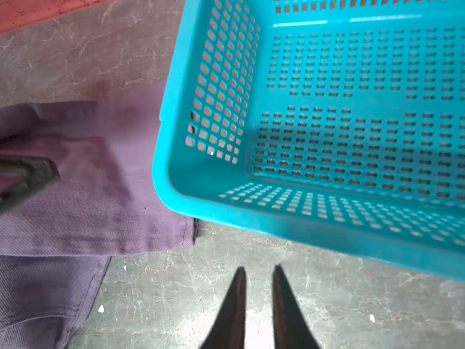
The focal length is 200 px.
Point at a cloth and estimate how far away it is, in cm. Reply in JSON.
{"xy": [44, 250], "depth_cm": 21.6}
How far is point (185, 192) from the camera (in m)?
0.14
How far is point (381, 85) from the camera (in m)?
0.22
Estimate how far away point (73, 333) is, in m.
0.27
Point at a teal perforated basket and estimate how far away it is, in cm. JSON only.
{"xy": [353, 112], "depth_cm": 21.8}
